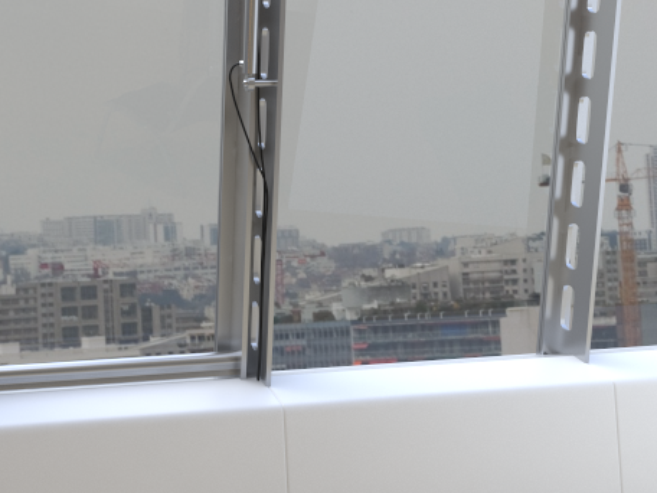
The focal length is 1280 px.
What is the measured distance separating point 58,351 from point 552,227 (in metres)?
2.37

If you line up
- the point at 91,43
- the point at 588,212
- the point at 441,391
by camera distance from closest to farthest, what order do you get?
the point at 91,43 < the point at 441,391 < the point at 588,212

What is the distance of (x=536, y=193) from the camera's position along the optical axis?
606cm

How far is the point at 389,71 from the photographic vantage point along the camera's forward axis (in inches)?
223

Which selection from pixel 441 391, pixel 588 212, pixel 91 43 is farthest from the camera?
pixel 588 212

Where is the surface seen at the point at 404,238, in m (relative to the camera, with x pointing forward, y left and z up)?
(5.88, -0.34, 0.04)

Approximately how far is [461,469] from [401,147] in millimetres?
1424

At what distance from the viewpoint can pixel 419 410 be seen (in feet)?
18.0

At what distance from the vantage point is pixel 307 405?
5.31m

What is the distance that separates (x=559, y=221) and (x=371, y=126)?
3.51 ft

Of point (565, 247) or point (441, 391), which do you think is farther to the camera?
point (565, 247)

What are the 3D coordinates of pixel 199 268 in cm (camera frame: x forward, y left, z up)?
(557, 56, -10)

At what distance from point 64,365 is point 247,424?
81cm

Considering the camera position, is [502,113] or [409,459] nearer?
[409,459]

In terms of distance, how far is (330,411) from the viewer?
534 cm

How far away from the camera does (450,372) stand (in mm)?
5764

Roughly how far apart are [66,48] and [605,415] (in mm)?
2835

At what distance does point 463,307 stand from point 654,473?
3.63ft

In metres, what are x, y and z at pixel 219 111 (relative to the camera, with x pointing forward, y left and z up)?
(5.43, 0.47, 0.58)

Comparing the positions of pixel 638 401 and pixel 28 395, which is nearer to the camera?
pixel 28 395

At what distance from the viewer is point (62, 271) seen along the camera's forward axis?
536 cm

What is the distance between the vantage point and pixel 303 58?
550 cm

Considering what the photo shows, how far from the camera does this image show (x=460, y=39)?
5.73 meters
